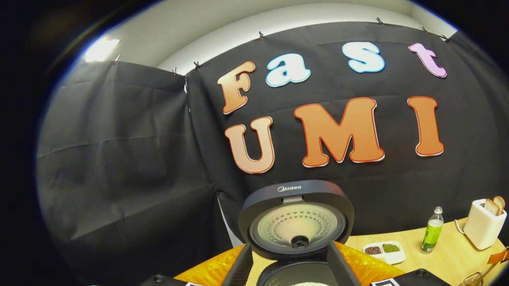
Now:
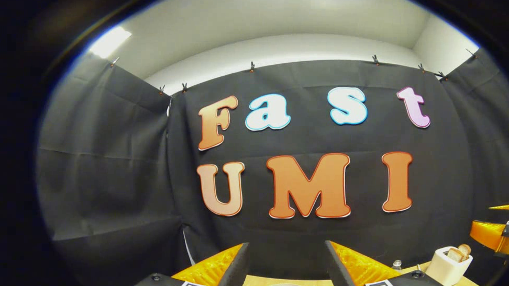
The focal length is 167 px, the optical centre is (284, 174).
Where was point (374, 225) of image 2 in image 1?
[409, 170]
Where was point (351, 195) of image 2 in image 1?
[383, 138]
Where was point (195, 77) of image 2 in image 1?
[204, 55]
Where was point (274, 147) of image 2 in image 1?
[298, 98]
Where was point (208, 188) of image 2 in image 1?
[238, 148]
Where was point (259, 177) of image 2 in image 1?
[289, 128]
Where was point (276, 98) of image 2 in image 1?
[292, 56]
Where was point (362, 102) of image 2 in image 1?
[377, 53]
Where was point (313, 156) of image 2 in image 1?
[339, 101]
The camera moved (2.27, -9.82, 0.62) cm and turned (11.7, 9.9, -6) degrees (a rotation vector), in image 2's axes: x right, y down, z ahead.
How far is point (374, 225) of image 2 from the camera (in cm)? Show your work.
In image 1: (409, 170)
Lens distortion: too large to triangulate
Estimated depth: about 62.1 cm
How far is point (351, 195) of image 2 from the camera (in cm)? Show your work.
In image 1: (383, 138)
Lens distortion: too large to triangulate
Estimated depth: about 66.0 cm
